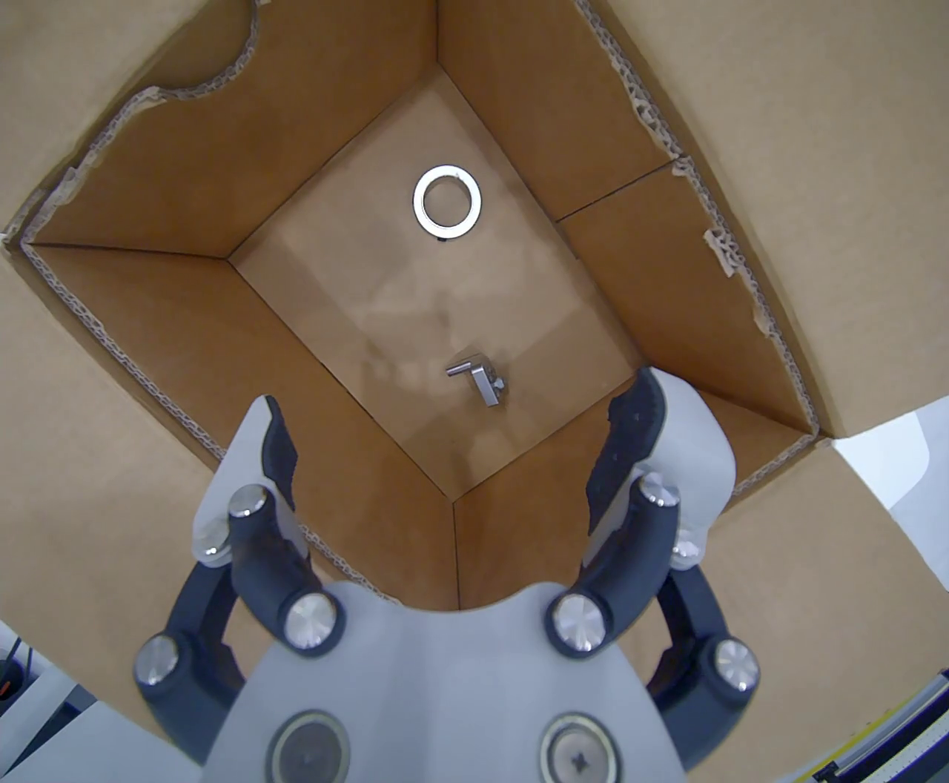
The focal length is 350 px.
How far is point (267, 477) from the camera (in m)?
0.088
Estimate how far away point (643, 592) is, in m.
0.061
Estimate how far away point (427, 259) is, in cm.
27.5
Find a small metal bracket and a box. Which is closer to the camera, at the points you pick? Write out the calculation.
Small metal bracket: pixel (489, 384), depth ≈ 28.2 cm
Box: pixel (232, 240), depth ≈ 25.5 cm
Depths: 25.5 < 28.2
Closer: box
